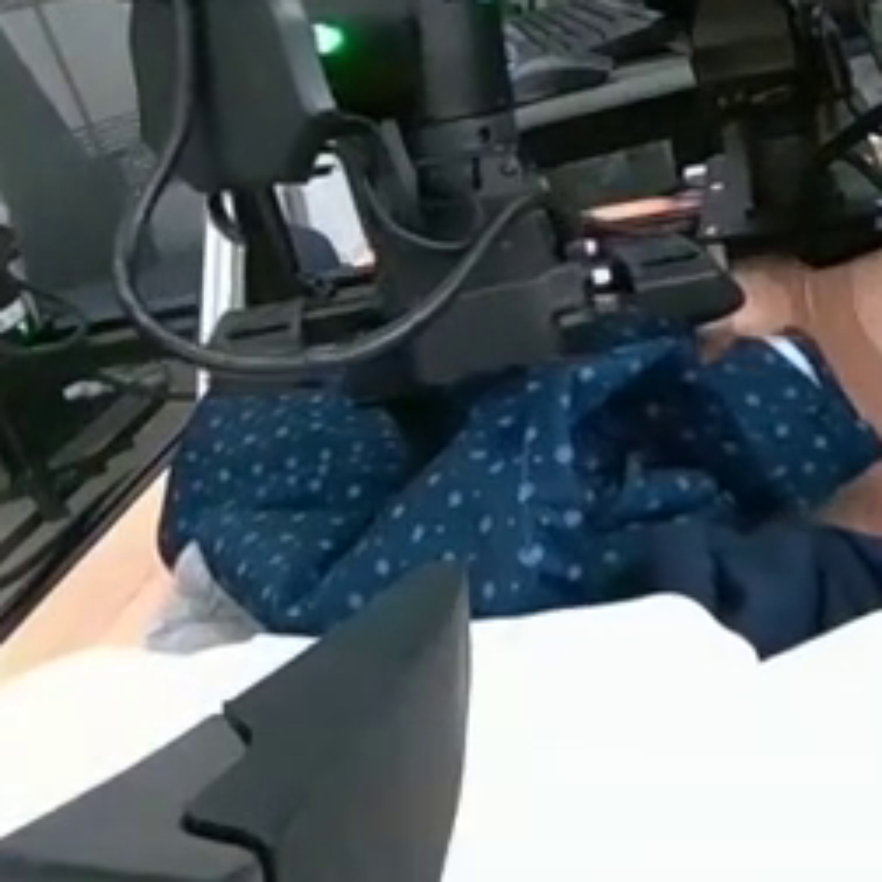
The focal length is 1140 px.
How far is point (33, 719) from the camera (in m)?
0.33
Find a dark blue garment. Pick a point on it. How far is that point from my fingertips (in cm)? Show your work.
Where the fingertips would meet: at (712, 604), depth ≈ 10.9 cm
Dark blue garment: at (624, 442), depth ≈ 35.9 cm
Forward = object depth − fingertip depth = 35.9 − 10.9 = 25.0 cm
Right of the fingertips ≈ -0.4 cm
Down from the fingertips ≈ -0.8 cm
Straight-line distance = √(forward² + right² + down²) = √(25.0² + (-0.4)² + (-0.8)²) = 25.0 cm
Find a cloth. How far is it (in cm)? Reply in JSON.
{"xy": [785, 579], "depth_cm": 32.4}
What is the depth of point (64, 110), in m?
2.49
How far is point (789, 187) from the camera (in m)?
0.72
